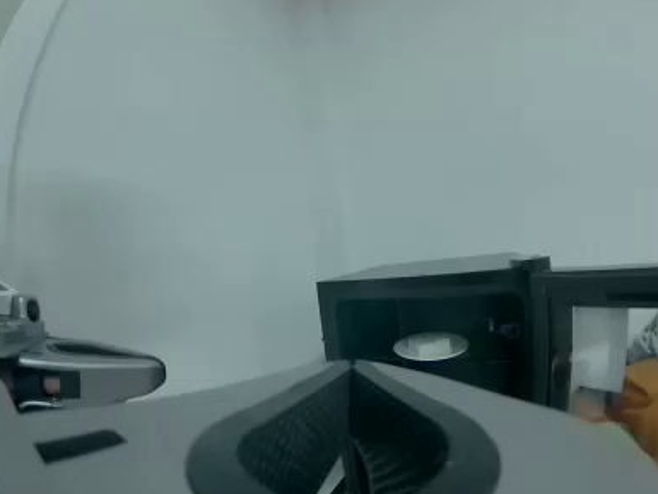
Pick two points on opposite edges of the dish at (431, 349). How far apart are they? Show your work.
True size ≈ 15.2 cm
Edge pixels: (393, 346), (467, 346)
Size in the image = 467 − 393 = 74 px
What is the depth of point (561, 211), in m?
0.69
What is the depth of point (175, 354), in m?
0.53
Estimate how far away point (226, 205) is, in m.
0.72
